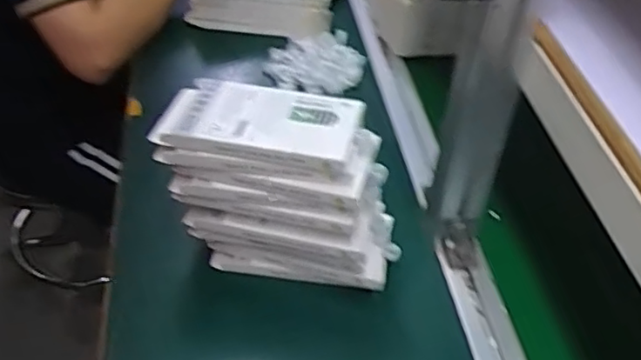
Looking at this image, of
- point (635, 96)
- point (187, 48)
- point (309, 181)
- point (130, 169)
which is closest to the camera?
point (309, 181)

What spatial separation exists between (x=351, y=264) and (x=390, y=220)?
74mm

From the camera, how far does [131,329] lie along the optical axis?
22.00 inches

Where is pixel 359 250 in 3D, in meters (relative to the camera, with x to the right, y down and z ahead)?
(0.030, 0.056, 0.510)

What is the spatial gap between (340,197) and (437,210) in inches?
5.64

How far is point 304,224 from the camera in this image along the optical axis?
50.7 centimetres

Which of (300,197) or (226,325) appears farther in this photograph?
(226,325)

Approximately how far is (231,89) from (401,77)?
36.6 centimetres

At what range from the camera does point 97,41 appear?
73.2cm

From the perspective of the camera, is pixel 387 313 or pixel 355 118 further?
pixel 387 313

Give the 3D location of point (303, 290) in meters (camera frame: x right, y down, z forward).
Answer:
(-0.015, 0.097, 0.571)

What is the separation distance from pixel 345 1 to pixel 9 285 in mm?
867

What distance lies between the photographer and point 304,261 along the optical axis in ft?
1.793

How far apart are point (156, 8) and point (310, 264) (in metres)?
0.443

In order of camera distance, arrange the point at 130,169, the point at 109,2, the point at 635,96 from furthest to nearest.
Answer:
the point at 109,2
the point at 130,169
the point at 635,96

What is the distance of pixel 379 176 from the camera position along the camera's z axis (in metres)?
0.506

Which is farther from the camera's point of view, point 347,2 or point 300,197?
point 347,2

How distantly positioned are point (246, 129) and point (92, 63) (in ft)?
1.128

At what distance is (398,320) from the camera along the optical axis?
551mm

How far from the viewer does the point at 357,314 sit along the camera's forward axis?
1.832 ft

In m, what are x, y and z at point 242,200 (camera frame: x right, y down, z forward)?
(-0.060, 0.016, 0.504)

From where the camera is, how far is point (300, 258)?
54.3cm

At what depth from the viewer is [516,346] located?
0.559 m
